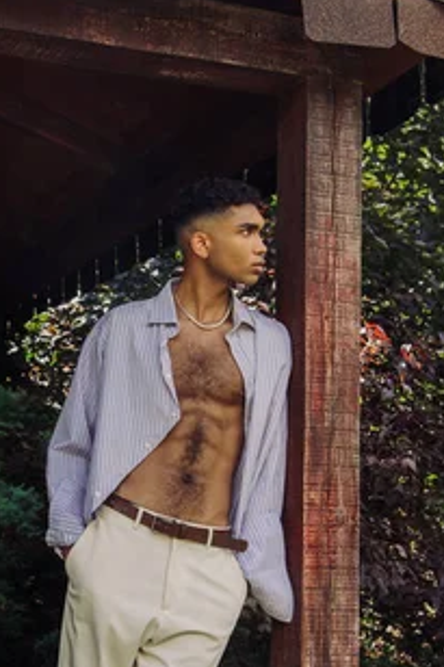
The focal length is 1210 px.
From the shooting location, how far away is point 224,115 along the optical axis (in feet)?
12.7

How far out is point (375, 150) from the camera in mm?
7200

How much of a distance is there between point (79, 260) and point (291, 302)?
2.37 m

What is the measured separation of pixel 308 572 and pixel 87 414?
681 mm

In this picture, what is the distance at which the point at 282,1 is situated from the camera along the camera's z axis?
3125 mm

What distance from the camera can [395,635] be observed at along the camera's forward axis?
20.4 ft

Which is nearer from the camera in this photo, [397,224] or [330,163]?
[330,163]

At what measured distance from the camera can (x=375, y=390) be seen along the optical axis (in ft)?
18.7

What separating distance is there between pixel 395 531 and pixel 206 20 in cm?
341

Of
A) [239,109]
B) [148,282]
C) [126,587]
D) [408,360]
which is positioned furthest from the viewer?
[148,282]

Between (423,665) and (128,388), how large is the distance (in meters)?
3.80

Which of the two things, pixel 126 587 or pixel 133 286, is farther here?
pixel 133 286

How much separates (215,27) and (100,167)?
1.55 meters

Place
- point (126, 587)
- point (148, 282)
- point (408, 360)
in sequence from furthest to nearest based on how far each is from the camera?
point (148, 282)
point (408, 360)
point (126, 587)

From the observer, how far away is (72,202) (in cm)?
508

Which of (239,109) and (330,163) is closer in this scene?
(330,163)

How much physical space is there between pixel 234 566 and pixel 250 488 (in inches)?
7.7

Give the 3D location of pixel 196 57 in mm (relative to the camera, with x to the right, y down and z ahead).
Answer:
(-67, -686, 3070)

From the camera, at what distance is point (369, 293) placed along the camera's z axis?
6.39 m

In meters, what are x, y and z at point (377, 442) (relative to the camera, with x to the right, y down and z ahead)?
(0.73, 0.51, 5.69)

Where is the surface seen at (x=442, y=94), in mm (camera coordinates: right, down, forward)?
(596, -645, 3376)

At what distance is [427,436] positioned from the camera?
5820mm

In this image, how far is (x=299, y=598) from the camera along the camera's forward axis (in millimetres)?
3014
